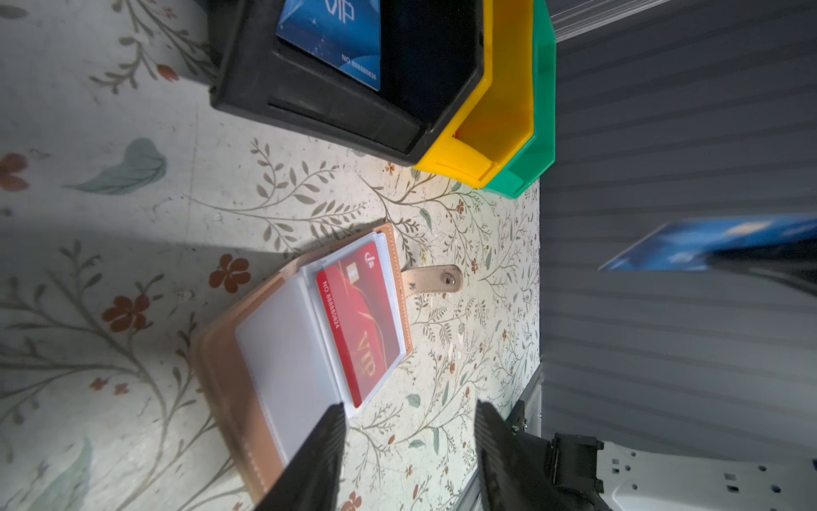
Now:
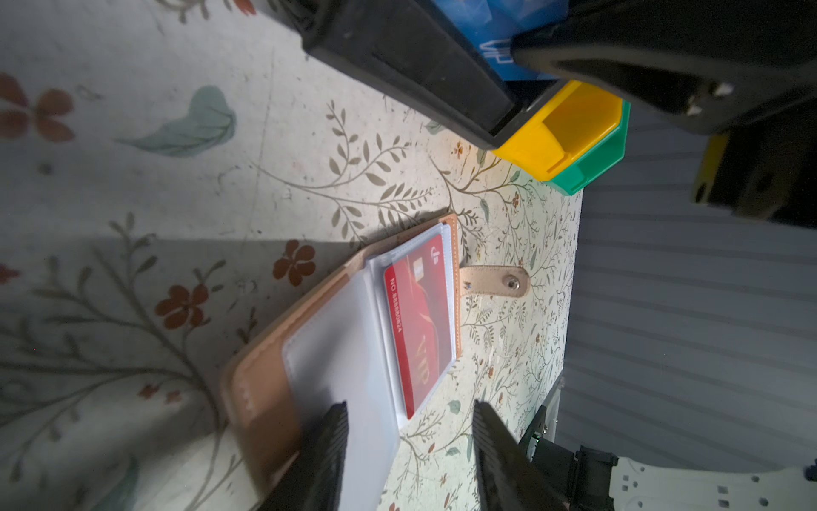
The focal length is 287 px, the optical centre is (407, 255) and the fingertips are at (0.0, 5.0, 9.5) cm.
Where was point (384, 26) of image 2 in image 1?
[276, 84]
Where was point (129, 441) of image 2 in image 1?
[84, 425]
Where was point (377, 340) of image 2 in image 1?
[317, 337]
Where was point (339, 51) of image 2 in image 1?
[239, 105]
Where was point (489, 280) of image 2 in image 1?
[430, 279]
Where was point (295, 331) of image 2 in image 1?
[232, 330]
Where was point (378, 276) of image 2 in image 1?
[311, 280]
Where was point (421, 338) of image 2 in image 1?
[363, 334]
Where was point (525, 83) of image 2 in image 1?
[426, 110]
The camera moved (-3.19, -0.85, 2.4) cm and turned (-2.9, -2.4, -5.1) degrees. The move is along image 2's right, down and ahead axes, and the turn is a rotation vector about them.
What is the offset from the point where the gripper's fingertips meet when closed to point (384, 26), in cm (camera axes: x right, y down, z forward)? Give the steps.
Same point in image 1: (276, 84)
Lens distortion: small
With the camera's turn undone = (276, 84) rotated by (2.9, 2.4, 5.1) degrees = (303, 56)
Shift in x = 303 - 384 = -81 px
Pixels from centre = 303 - 407 = -104 px
Depth = (focal length * move right - pixels from centre * move ahead) / shift = (287 * (-3.19) - (-104) * 2.4) / (-81) = (-915.53 - (-249.6)) / (-81) = -665.93 / (-81) = 8.2 cm
Right of the camera: about -0.7 cm
Down from the camera: about -6.2 cm
Offset = (right, down, depth) - fingertips = (-0.7, -6.2, 8.2) - (0.0, 5.0, 9.5) = (-0.7, -11.2, -1.3) cm
Would closing now pinch that exact spot? no
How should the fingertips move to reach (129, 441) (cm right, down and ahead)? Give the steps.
Same point in image 1: (84, 425)
Lens distortion: small
With the camera's turn undone = (84, 425) rotated by (2.9, 2.4, 5.1) degrees = (105, 372)
Shift in y = 372 - 441 = -69 px
Pixels from centre = 372 - 255 = 117 px
Depth = (focal length * move down - pixels from centre * move ahead) / shift = (287 * (-0.85) - 117 * 2.4) / (-69) = (-243.95 - 280.8) / (-69) = -524.75 / (-69) = 7.6 cm
Right of the camera: about -7.4 cm
Down from the camera: about 4.6 cm
Offset = (right, down, depth) - fingertips = (-7.4, 4.6, 7.6) - (0.0, 5.0, 9.5) = (-7.4, -0.4, -1.9) cm
Would closing now pinch that exact spot? no
